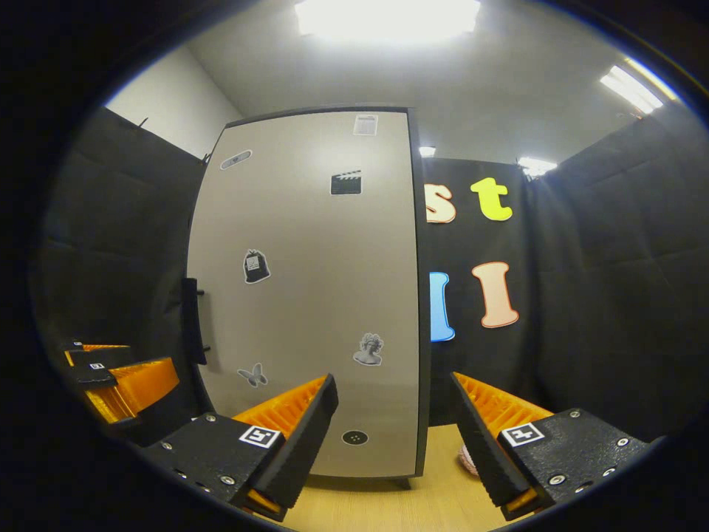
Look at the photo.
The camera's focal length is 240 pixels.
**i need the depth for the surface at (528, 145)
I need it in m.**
I'd say 0.85 m.

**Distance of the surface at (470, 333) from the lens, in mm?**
It's about 791 mm away.

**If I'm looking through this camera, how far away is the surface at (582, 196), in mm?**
About 599 mm from the camera.

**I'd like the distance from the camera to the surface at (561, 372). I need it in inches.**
Maybe 23 in.

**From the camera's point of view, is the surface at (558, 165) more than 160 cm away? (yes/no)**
No.

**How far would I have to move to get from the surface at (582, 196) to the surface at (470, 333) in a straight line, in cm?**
Estimated: 83 cm.

